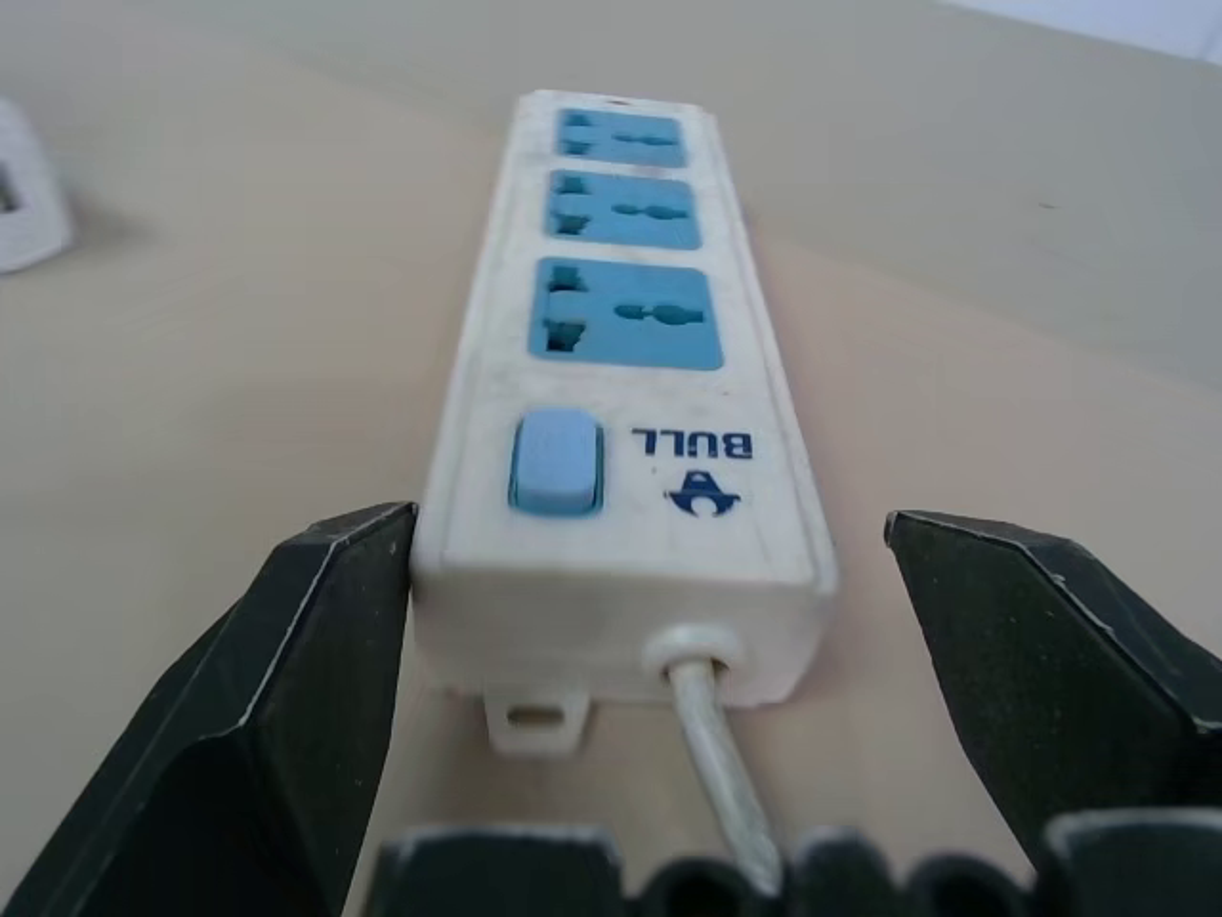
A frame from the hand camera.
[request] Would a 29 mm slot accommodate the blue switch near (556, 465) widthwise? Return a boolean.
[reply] True
